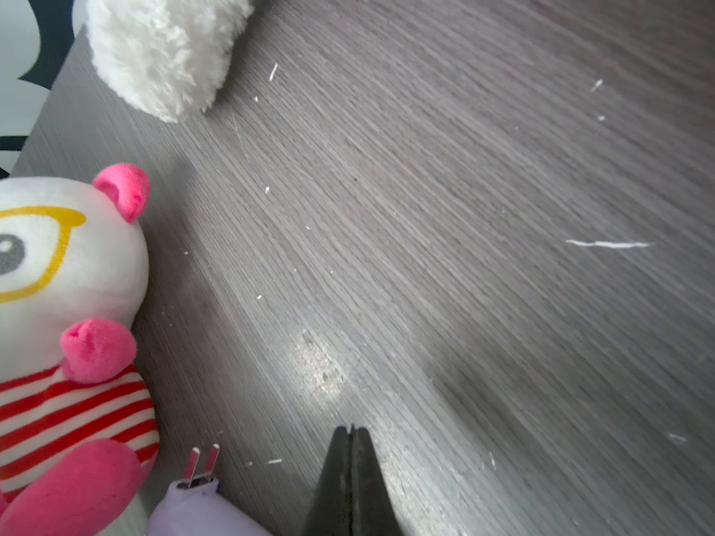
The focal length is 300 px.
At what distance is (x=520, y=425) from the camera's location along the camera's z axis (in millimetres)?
113

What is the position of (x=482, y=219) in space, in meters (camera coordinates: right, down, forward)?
(0.052, -0.019, 0.125)

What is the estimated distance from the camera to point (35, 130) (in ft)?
1.04

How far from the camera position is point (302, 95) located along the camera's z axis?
17.0 cm

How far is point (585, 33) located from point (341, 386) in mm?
170

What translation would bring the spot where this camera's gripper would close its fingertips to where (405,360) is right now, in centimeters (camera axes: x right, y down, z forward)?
(2.1, -1.3, 3.8)

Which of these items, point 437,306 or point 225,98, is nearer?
point 437,306

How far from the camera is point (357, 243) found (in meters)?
0.15

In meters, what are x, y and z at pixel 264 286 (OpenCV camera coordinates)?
(-0.052, 0.010, 0.170)

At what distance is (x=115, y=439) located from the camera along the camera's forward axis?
15.7cm

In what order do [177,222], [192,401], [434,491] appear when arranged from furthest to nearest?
1. [177,222]
2. [192,401]
3. [434,491]

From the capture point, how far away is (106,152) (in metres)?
0.25

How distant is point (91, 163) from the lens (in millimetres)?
260

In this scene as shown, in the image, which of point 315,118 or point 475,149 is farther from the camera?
point 315,118

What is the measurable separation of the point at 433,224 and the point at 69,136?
1.149ft

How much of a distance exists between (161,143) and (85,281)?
0.11m

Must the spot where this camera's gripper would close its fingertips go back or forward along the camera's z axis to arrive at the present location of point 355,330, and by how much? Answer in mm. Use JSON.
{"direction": "forward", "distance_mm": 50}

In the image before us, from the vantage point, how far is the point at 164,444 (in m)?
0.19

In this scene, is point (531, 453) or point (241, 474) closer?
point (531, 453)

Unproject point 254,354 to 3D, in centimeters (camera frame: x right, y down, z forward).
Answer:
(-5.8, 4.5, 16.8)

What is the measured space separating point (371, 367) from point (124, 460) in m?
0.14

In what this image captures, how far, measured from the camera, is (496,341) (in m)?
0.12

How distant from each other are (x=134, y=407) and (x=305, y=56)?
213mm

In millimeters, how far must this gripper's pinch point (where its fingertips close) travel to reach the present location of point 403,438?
44

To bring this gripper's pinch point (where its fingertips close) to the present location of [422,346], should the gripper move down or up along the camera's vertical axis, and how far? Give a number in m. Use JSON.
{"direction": "up", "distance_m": 0.019}

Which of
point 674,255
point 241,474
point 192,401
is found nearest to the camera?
point 674,255

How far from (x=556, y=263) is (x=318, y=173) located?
0.12 meters
